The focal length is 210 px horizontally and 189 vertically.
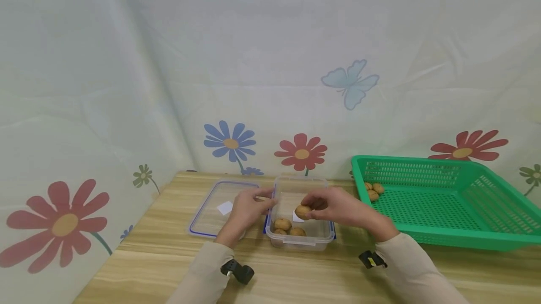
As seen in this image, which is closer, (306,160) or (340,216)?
(340,216)

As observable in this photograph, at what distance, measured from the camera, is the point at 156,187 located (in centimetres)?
60.5

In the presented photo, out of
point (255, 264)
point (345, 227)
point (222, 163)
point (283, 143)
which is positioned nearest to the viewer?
point (255, 264)

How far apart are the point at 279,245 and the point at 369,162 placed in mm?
357

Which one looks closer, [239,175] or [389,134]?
[389,134]

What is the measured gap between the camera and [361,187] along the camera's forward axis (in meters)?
0.490

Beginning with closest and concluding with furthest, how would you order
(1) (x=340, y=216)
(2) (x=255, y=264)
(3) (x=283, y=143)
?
(1) (x=340, y=216) → (2) (x=255, y=264) → (3) (x=283, y=143)

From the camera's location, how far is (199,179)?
660 millimetres

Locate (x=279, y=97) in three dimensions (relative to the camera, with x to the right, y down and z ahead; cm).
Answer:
(1.0, -14.5, 49.1)

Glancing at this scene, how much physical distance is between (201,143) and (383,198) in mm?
558

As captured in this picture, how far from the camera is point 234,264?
36.3cm

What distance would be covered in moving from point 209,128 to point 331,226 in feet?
1.350

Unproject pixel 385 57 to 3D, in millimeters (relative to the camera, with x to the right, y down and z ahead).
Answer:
(225, -216, 424)

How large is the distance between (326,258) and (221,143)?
421mm

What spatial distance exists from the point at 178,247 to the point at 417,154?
0.671 m

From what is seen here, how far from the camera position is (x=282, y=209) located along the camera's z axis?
565mm

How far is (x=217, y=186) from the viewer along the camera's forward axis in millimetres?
630

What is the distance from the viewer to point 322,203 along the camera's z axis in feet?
1.521

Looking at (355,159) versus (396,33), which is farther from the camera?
(355,159)

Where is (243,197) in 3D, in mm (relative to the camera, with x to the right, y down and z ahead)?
(-70, 106, 453)

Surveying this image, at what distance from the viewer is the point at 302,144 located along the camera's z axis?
582 millimetres

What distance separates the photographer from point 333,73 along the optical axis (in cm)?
44.8

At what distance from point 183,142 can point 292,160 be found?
13.24 inches
